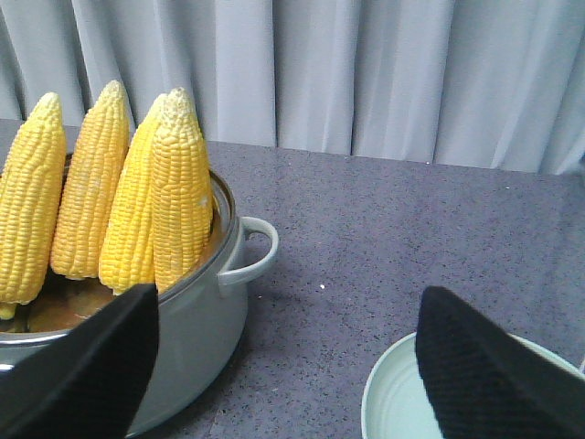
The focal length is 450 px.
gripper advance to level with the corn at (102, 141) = 29.3 centimetres
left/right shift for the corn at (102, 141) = 16.3 centimetres left
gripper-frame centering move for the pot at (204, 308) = 6.0 centimetres left, then 10.8 centimetres down
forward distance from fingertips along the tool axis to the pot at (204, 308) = 16.7 centimetres
